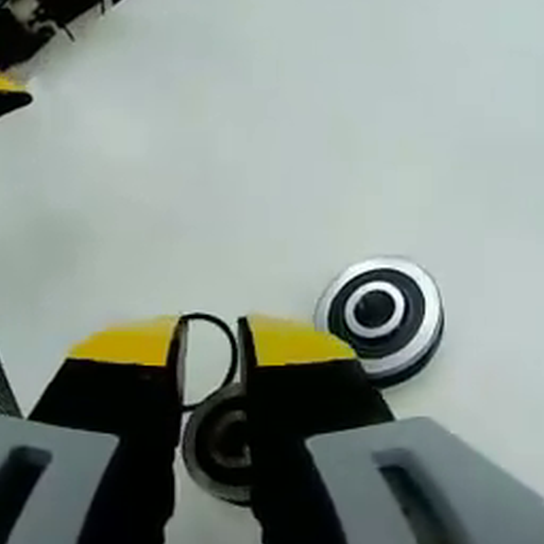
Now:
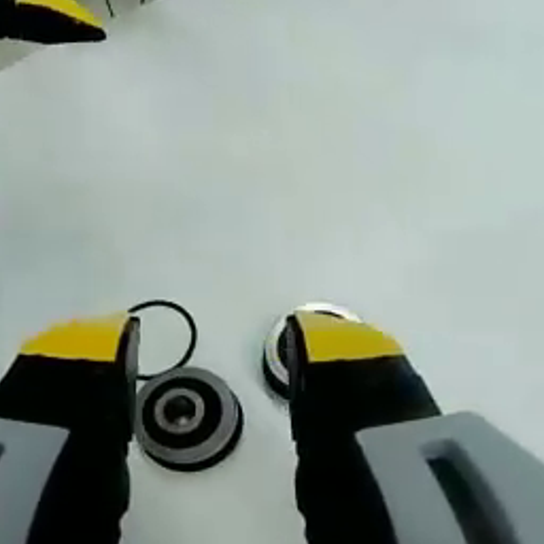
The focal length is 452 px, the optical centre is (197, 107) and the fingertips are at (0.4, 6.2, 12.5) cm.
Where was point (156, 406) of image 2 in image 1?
[210, 438]
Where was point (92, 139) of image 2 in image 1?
[80, 165]
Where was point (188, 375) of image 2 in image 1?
[238, 392]
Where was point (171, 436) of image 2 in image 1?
[226, 472]
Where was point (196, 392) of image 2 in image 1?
[247, 411]
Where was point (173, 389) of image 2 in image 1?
[226, 414]
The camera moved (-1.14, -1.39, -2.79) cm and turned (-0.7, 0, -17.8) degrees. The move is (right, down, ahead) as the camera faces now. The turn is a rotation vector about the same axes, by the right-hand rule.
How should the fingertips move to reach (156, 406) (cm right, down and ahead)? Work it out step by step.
In image 1: (210, 438)
Lens distortion: too large to triangulate
Estimated depth ≈ 14.3 cm
Right of the camera ≈ -1.6 cm
Down from the camera ≈ 11.3 cm
From the fingertips = (right, down, depth) − fingertips = (-1.6, 11.3, 14.3) − (0.4, 6.2, 12.5) = (-2.0, 5.1, 1.8) cm
Between the fingers? no
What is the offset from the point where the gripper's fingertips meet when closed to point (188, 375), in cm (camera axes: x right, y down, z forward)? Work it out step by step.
In image 1: (238, 392)
Lens distortion: too large to triangulate
Estimated depth ≈ 15.5 cm
Right of the camera ≈ -0.4 cm
Down from the camera ≈ 10.5 cm
From the fingertips = (right, down, depth) − fingertips = (-0.4, 10.5, 15.5) − (0.4, 6.2, 12.5) = (-0.8, 4.3, 3.0) cm
Between the fingers? no
